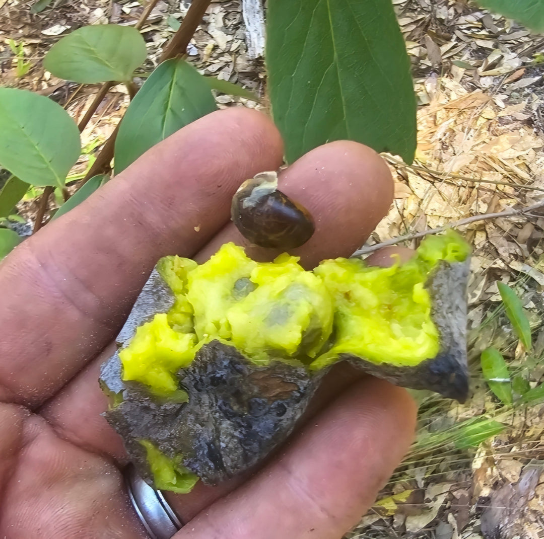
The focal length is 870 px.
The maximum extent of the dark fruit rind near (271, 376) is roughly 0.075 m.
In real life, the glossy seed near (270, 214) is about 0.017 m long.
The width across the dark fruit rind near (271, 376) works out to 0.038 m.
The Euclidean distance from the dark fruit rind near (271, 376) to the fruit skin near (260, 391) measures 0.004 m.
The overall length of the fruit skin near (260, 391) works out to 0.071 m.
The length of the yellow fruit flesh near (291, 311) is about 0.067 m.
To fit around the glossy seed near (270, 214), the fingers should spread 0.012 m.
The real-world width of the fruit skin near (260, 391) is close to 0.042 m.
